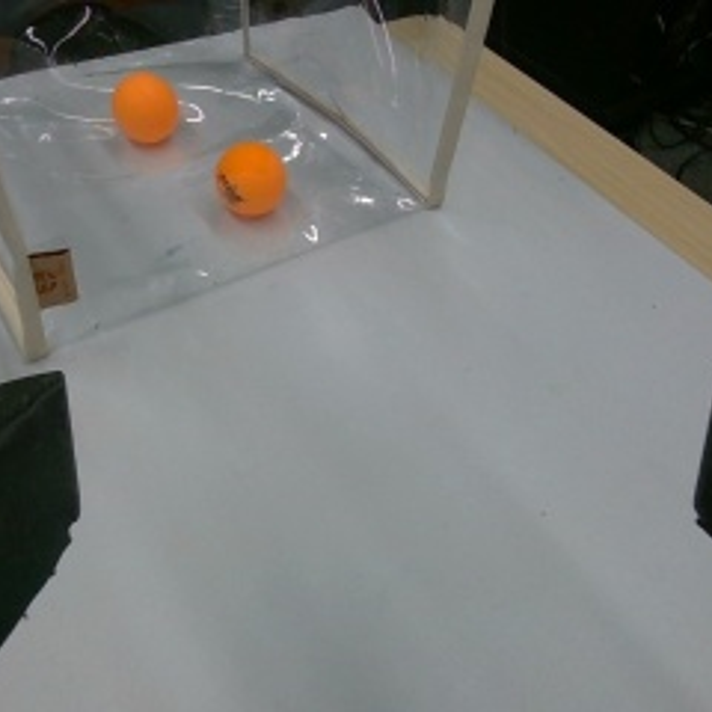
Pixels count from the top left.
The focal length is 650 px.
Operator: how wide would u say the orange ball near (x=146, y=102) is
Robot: about 3.7cm
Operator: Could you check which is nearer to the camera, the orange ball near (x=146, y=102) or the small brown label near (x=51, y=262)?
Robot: the small brown label
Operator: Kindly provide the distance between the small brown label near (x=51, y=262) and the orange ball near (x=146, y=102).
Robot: about 16.6cm
